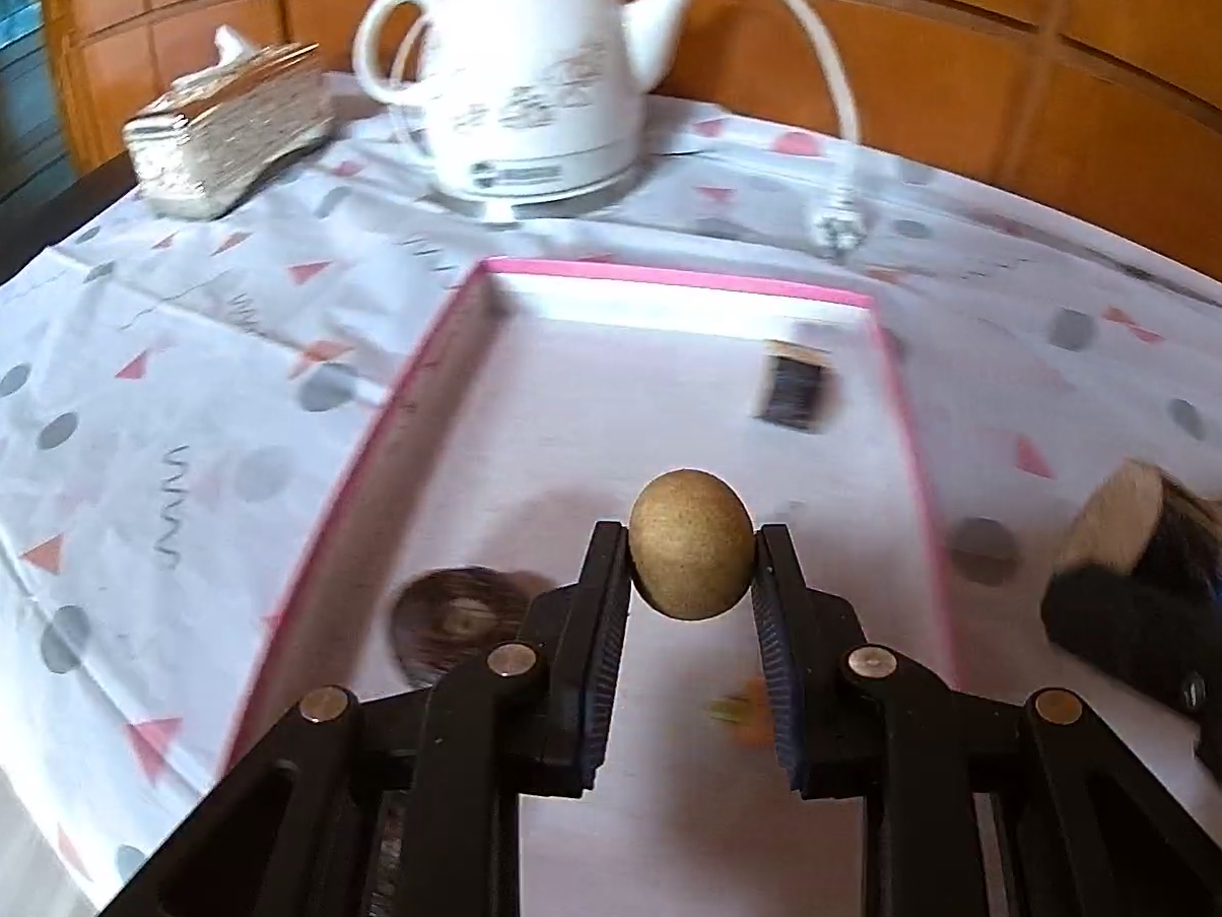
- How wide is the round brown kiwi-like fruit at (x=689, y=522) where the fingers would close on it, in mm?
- 22 mm
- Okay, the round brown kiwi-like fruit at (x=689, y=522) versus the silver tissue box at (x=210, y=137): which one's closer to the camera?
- the round brown kiwi-like fruit
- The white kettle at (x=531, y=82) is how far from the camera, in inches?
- 12.5 in
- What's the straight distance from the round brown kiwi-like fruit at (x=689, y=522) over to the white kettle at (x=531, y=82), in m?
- 0.297 m
